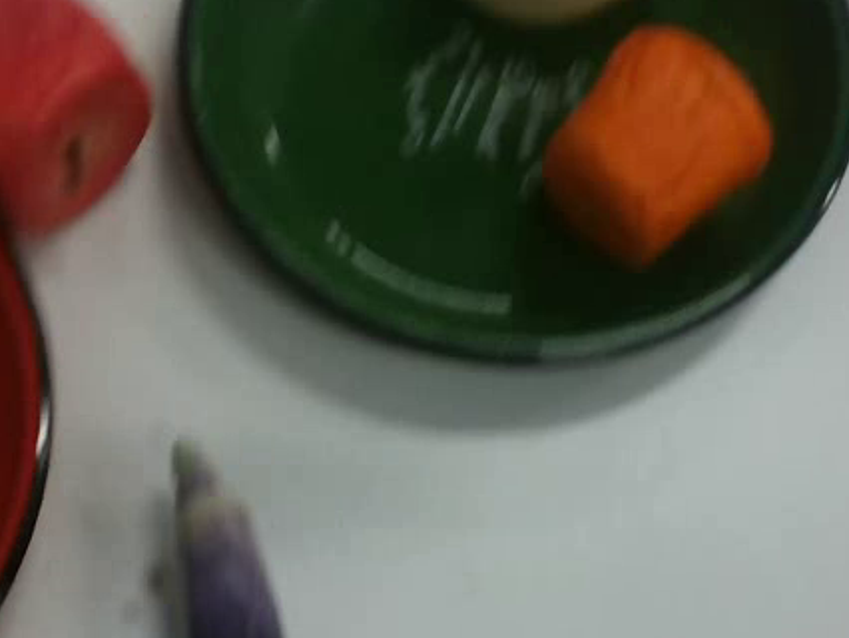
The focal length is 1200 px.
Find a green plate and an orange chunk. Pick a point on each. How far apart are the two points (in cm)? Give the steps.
Green plate: at (463, 208), depth ≈ 42.2 cm
Orange chunk: at (658, 134), depth ≈ 36.5 cm
Difference across the image ≈ 5.2 cm
Depth difference = 42.2 − 36.5 = 5.7 cm
Distance = √(difference across the image² + depth difference²) = √(5.2² + 5.7²) = 7.7 cm
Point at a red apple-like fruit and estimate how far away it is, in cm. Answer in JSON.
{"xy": [26, 96], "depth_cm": 36.9}
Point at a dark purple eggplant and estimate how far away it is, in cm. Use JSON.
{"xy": [232, 583], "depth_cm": 35.1}
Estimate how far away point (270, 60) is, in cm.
43.8
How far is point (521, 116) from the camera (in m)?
0.43
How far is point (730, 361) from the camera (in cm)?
40.5
